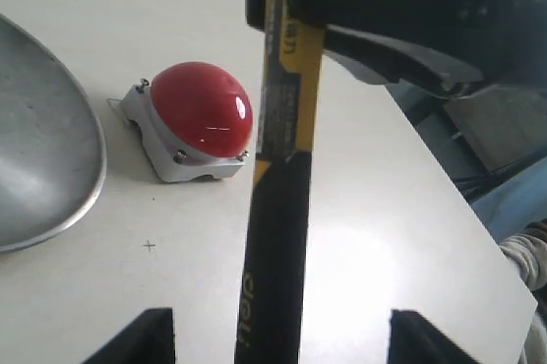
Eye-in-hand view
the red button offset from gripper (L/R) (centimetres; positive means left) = +6.2
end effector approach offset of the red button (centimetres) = 27.4
